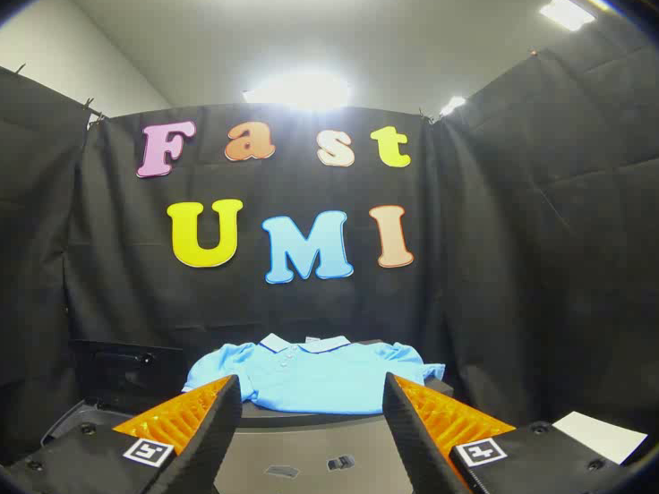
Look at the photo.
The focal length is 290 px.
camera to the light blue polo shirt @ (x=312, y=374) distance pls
about 17.4 in
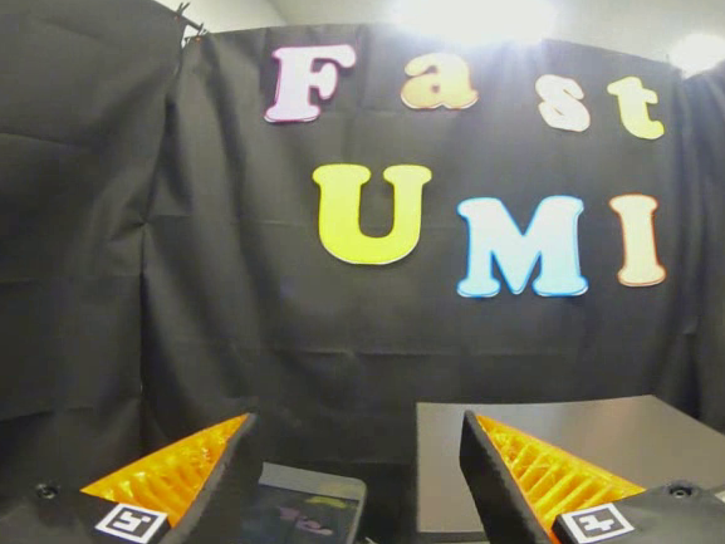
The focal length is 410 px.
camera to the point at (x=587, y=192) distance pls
about 41.9 in
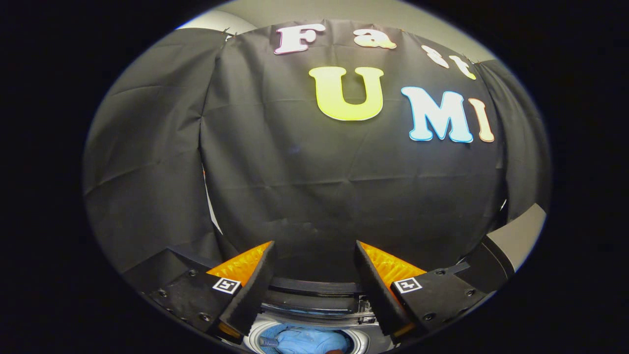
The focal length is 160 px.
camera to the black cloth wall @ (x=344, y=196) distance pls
about 26.3 in
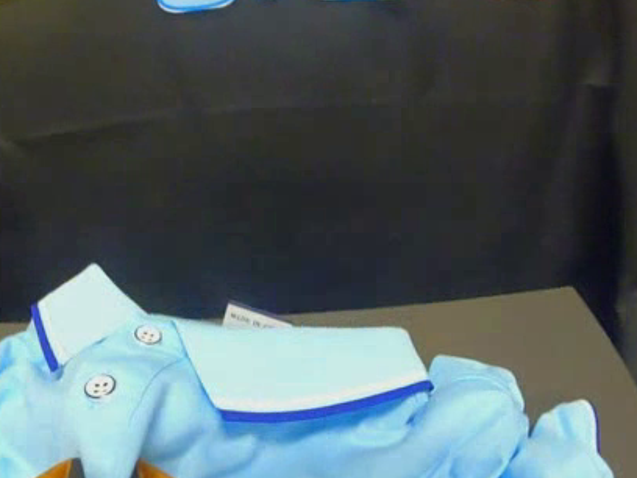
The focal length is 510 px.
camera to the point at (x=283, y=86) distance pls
about 30.3 in
